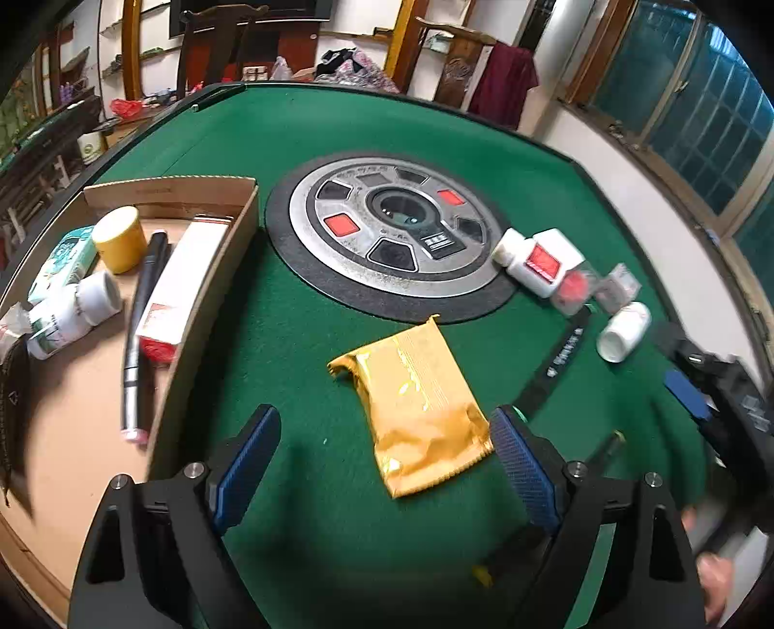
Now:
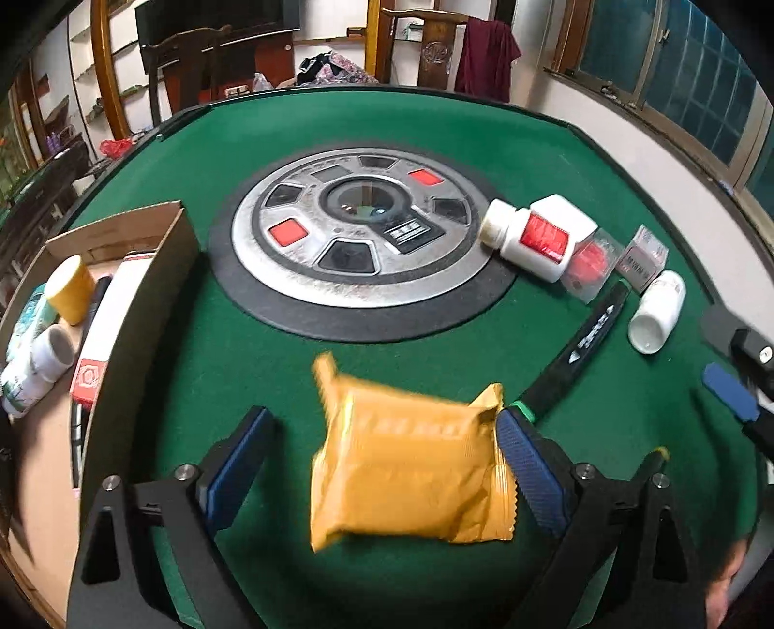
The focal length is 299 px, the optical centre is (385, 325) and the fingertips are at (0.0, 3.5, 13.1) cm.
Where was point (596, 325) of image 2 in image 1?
[572, 337]
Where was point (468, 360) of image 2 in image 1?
[477, 347]
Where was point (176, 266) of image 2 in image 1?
[243, 236]
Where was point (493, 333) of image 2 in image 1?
[497, 329]
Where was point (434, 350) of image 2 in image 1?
[454, 335]
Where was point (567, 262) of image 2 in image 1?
[557, 285]
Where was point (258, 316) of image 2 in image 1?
[319, 291]
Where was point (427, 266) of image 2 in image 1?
[452, 272]
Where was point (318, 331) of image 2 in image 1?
[372, 308]
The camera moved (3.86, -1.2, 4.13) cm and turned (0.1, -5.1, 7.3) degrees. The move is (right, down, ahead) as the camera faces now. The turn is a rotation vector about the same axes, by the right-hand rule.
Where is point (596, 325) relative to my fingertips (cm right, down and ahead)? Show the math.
Match in image 1: (572, 337)
Lens distortion: too large to triangulate
Depth ≈ 13.6 cm
Right of the camera ≈ 11.7 cm
Down from the camera ≈ 0.0 cm
Offset = (right, down, depth) − fingertips = (11.7, 0.0, 13.6) − (0.0, 3.5, 13.1) = (11.7, -3.5, 0.5) cm
Between the fingers? no
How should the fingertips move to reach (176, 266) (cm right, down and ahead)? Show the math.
Match in image 1: (243, 236)
Lens distortion: too large to triangulate
Depth ≈ 13.8 cm
Right of the camera ≈ -12.0 cm
Down from the camera ≈ -3.4 cm
Offset = (right, down, depth) − fingertips = (-12.0, -3.4, 13.8) − (0.0, 3.5, 13.1) = (-12.0, -6.9, 0.7) cm
Between the fingers? no
